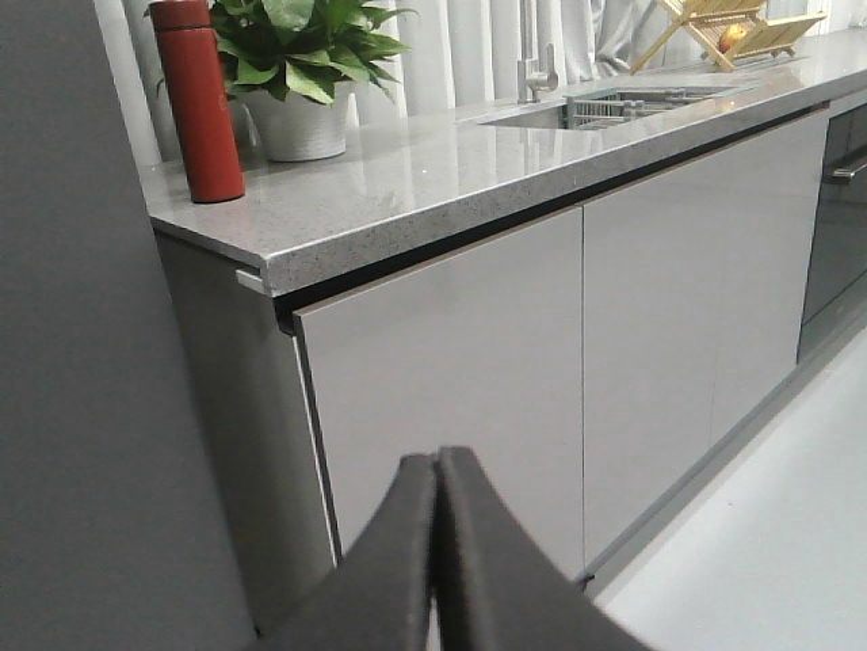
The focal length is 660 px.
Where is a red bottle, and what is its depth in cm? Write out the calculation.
Pixel: (198, 99)
Endpoints: (171, 105), (227, 93)
Apparent span = √((227 - 171)² + (105 - 93)²) = 57 px
Actual span ≈ 6.6 cm
Depth = focal length · actual span / apparent span = 660 · 6.6 / 57 = 76.4 cm
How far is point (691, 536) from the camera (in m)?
1.489
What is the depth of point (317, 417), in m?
0.728
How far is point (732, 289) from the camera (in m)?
1.443
